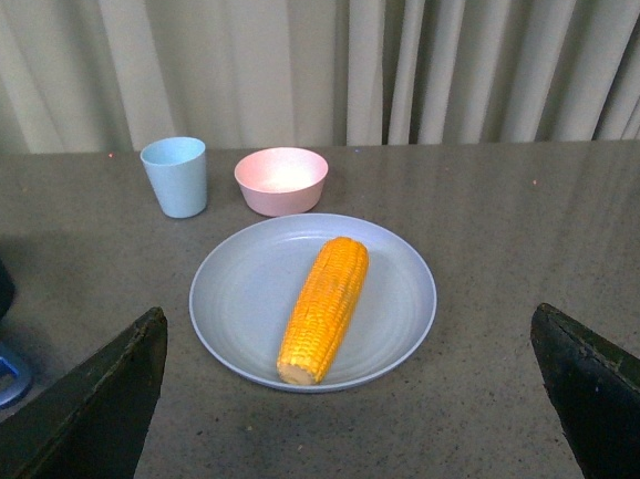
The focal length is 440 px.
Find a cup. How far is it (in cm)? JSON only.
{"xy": [176, 176], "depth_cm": 50.5}
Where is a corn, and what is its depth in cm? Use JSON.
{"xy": [324, 308], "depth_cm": 35.4}
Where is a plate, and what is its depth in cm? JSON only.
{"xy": [246, 280], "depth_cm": 44.0}
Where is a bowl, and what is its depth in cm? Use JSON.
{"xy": [280, 180], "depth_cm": 59.9}
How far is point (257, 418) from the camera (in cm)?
32.5
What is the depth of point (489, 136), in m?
0.747
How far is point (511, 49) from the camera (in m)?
0.661
